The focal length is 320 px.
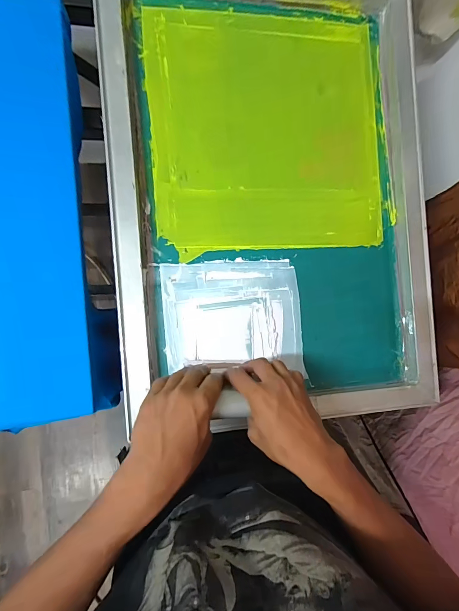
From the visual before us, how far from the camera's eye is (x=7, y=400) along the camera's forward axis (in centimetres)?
49.4

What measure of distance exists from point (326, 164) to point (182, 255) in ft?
0.88

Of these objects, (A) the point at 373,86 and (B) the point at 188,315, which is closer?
(B) the point at 188,315

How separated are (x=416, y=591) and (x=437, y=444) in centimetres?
38.4

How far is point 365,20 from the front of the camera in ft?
1.83

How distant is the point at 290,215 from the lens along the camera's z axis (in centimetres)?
49.7

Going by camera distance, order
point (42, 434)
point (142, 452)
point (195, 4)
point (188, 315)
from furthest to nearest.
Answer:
point (42, 434) → point (195, 4) → point (188, 315) → point (142, 452)

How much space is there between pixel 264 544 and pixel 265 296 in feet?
1.04

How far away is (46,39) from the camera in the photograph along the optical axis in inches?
21.93

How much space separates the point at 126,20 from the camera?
505 millimetres

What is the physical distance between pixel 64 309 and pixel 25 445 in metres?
0.91

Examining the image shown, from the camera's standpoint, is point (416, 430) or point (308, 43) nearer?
point (308, 43)

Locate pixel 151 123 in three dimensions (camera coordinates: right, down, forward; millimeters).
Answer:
(-108, -253, 494)

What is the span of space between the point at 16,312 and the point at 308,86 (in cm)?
58.0

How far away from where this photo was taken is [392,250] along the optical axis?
1.686ft

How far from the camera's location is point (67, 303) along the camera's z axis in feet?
1.92

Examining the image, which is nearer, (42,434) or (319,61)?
(319,61)

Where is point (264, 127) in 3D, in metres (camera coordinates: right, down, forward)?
(0.055, -0.261, 0.514)

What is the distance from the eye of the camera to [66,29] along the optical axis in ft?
1.67

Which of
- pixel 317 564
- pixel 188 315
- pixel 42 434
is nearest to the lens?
pixel 317 564

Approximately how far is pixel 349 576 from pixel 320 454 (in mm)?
96

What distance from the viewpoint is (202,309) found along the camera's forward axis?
1.529 feet

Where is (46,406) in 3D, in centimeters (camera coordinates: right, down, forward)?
(-30.4, 17.4, 53.4)
